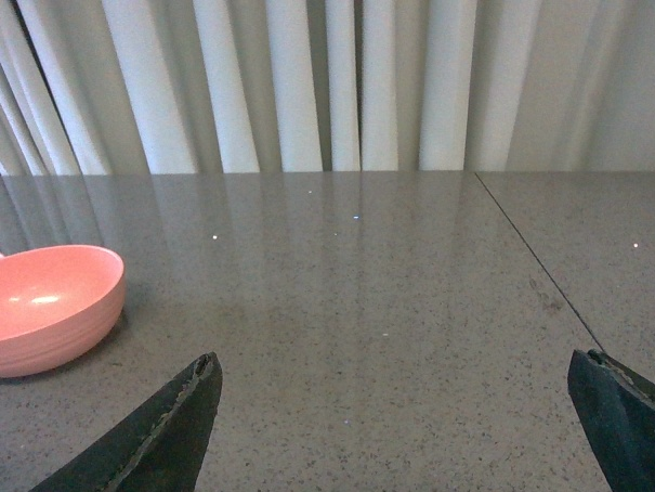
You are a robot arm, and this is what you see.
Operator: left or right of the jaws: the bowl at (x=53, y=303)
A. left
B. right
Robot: A.
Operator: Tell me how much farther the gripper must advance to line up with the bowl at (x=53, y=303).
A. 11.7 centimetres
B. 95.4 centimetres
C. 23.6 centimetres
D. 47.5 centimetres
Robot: C.
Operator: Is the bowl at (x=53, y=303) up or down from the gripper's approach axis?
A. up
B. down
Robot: B.
